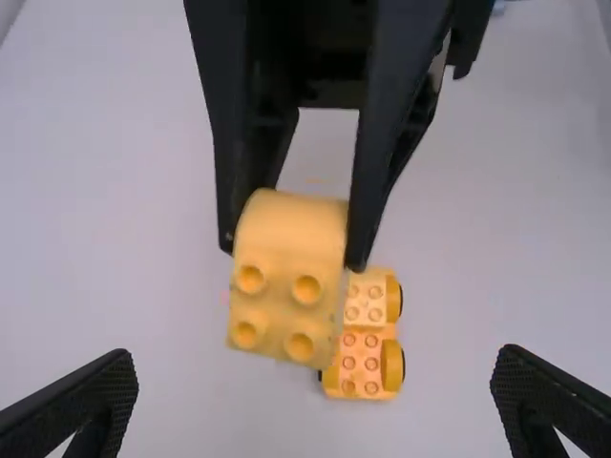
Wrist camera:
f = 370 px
point (x=454, y=121) or the studded yellow block at (x=287, y=285) in front: the studded yellow block at (x=287, y=285)
d(point (x=443, y=103), the studded yellow block at (x=287, y=285)): 345mm
foreground pick, point (x=199, y=304) vs point (x=443, y=103): point (x=199, y=304)
point (x=403, y=353) z-depth: 269mm
closest to lens, point (x=400, y=84) or point (x=595, y=276): point (x=400, y=84)
range to point (x=120, y=75): 390mm
spatial distance point (x=400, y=84) to point (x=120, y=75): 395mm
